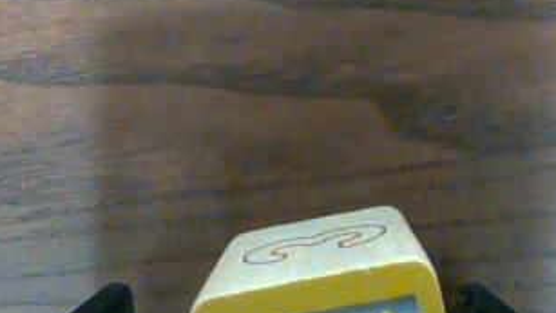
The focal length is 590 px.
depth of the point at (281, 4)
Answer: Around 9.5 cm.
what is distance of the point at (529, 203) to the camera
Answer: I'd estimate 9.6 cm.
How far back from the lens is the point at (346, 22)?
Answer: Depth: 9.5 cm.
